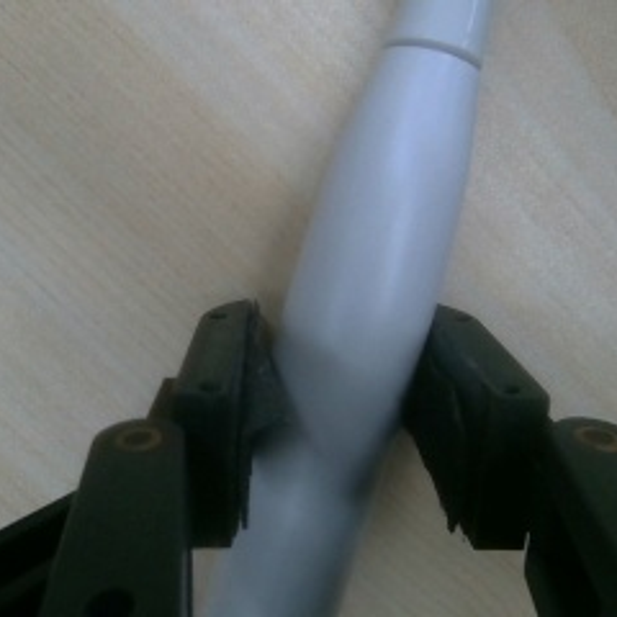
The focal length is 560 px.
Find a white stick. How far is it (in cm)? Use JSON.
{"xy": [379, 240], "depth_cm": 8.2}
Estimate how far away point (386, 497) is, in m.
0.122
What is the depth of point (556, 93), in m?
0.105
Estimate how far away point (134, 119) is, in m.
0.109
